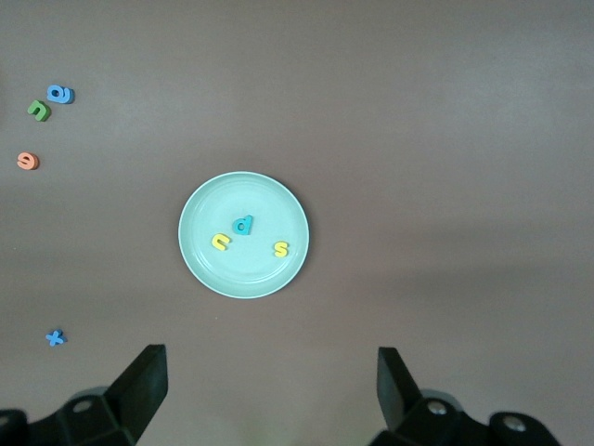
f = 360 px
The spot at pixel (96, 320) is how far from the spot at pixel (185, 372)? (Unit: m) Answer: around 0.175 m
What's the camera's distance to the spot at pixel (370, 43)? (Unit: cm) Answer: around 51.4 cm
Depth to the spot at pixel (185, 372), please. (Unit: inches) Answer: around 24.5 in
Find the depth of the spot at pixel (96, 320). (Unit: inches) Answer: around 23.8 in
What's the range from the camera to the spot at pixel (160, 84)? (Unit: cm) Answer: around 53.0 cm
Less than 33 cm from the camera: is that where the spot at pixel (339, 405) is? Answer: no
